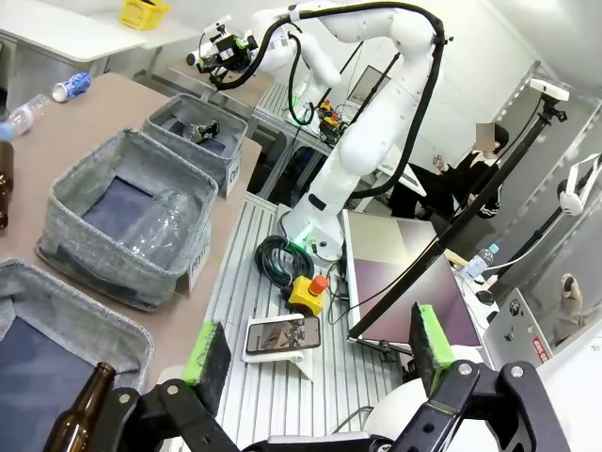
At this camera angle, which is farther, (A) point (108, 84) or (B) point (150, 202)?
(A) point (108, 84)

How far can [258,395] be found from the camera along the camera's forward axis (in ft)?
1.935

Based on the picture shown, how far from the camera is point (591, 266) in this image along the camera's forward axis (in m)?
1.745

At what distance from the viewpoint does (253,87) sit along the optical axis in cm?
200.2

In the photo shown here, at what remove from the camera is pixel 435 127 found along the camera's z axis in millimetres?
3135

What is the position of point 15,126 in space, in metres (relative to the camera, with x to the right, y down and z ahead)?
(-0.572, -0.210, 0.484)

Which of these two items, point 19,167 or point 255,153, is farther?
point 255,153

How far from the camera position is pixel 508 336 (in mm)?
830

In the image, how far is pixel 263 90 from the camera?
204.6 cm

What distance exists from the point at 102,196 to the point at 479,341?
953 millimetres

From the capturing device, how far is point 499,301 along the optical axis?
2396 mm

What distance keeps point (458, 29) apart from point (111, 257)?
3331 millimetres

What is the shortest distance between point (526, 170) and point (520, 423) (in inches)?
124.04

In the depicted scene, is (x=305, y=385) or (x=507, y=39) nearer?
(x=305, y=385)

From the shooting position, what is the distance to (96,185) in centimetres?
48.7

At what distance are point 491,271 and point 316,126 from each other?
1238mm

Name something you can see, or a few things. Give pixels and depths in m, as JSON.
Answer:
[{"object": "blue can", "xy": [71, 88], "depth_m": 0.654}]

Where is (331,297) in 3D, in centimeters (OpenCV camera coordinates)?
(8.2, 17.8, 91.6)
